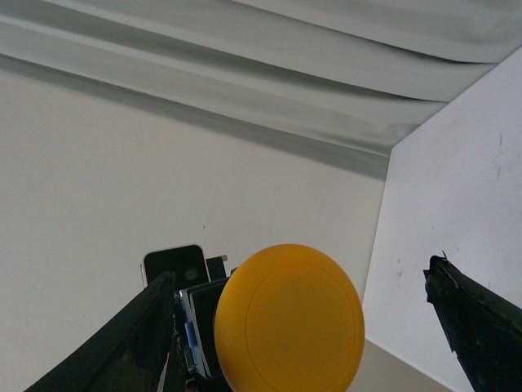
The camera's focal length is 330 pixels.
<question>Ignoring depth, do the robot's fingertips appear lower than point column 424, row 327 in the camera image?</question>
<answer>no</answer>
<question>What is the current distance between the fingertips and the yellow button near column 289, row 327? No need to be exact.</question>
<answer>approximately 3 cm</answer>
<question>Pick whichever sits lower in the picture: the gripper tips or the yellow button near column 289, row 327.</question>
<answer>the yellow button near column 289, row 327</answer>
